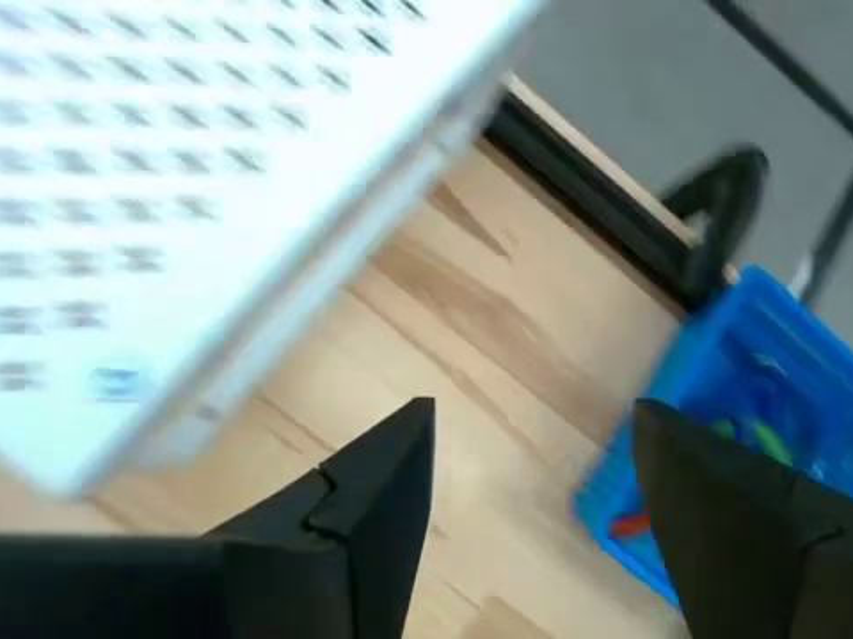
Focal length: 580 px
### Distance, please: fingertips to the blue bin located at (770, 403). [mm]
261 mm

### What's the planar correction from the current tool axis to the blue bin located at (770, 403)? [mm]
150 mm to the right, then 98 mm down

